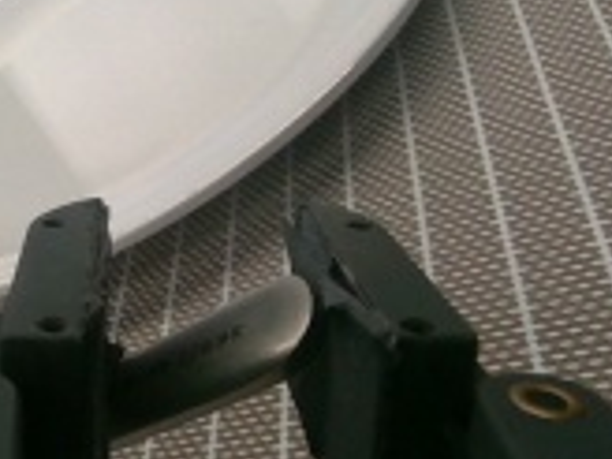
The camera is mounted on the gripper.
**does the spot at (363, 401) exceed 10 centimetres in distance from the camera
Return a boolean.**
false

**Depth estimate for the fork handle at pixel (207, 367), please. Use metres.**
~0.087 metres

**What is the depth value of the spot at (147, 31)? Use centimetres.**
~24.4 centimetres

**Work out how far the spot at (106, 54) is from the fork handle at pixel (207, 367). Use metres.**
~0.180 metres

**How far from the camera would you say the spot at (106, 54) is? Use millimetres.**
~245 millimetres

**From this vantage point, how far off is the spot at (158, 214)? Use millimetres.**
~153 millimetres

